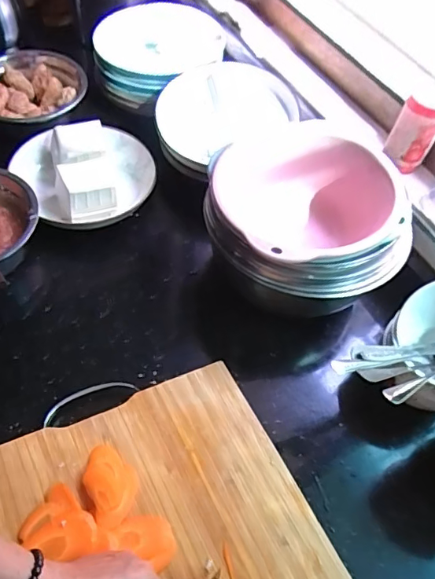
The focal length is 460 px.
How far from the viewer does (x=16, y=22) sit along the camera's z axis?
88.3 cm

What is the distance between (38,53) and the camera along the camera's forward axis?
756 millimetres

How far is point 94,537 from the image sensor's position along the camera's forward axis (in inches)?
14.27

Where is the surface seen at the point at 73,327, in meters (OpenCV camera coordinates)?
(-0.175, 0.050, 0.535)

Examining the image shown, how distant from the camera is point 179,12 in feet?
2.681

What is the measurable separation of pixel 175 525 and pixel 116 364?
0.191 meters

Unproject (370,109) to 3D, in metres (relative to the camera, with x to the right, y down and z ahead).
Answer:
(0.189, -0.221, 0.688)

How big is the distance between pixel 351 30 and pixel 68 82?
644mm

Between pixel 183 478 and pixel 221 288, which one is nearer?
pixel 183 478

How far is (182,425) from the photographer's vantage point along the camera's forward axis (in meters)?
0.454

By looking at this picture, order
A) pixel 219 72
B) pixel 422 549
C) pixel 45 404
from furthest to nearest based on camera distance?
pixel 219 72 > pixel 422 549 > pixel 45 404

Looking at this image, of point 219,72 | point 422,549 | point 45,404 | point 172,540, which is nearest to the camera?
point 172,540

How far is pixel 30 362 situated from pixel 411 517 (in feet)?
1.578

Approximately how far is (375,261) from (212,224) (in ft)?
0.596

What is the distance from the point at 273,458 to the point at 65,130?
52.9cm

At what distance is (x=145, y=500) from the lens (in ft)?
1.311

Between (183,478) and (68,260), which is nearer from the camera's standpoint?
(183,478)

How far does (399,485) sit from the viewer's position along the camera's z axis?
0.550m

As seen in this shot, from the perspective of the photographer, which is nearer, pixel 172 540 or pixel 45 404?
pixel 172 540

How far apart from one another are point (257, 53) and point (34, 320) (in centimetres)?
54.9

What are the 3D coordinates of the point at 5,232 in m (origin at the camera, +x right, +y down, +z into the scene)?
(-0.270, -0.067, 0.572)

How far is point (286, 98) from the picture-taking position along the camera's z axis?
2.368ft

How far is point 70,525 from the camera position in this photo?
1.193 feet
